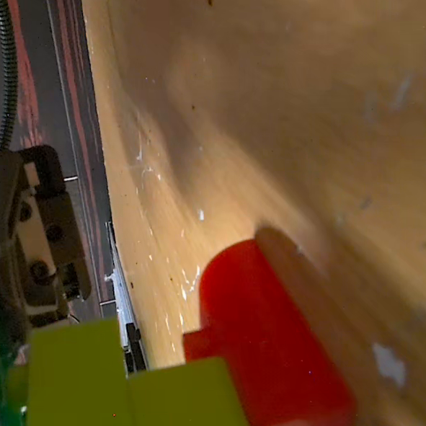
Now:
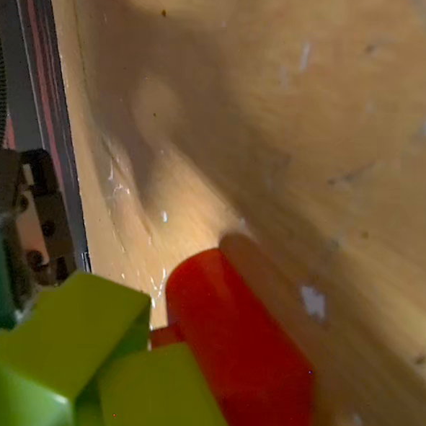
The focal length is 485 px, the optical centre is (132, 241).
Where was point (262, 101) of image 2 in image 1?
[335, 129]
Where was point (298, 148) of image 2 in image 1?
[383, 195]
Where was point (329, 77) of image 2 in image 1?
out of view
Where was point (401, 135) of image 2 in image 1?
out of view
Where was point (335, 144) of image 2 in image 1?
out of view
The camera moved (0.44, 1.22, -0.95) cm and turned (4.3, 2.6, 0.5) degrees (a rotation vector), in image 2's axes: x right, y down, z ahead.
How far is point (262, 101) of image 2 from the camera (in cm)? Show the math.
In image 1: (335, 129)
Lens distortion: small, but non-square pixels can throw off triangulation
Depth ≈ 8.4 cm
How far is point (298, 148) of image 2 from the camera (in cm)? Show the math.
In image 1: (383, 195)
Lens distortion: small, but non-square pixels can throw off triangulation
Depth ≈ 7.5 cm
